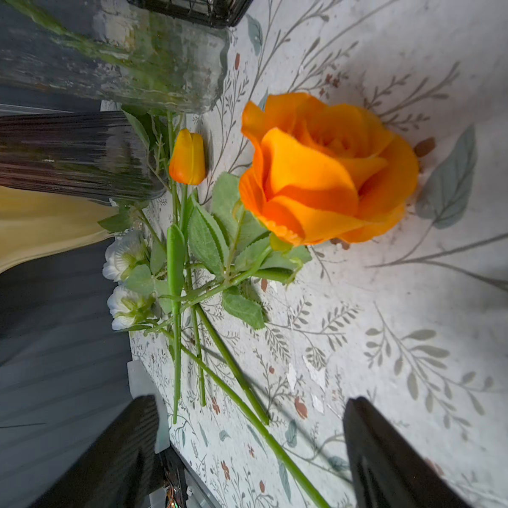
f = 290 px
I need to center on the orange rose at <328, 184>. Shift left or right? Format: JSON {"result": "right"}
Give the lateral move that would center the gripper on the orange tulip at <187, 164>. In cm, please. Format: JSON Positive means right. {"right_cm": -5.9}
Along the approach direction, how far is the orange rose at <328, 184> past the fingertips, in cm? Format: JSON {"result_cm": 3.2}
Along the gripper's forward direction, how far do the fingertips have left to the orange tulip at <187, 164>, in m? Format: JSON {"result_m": 0.188}
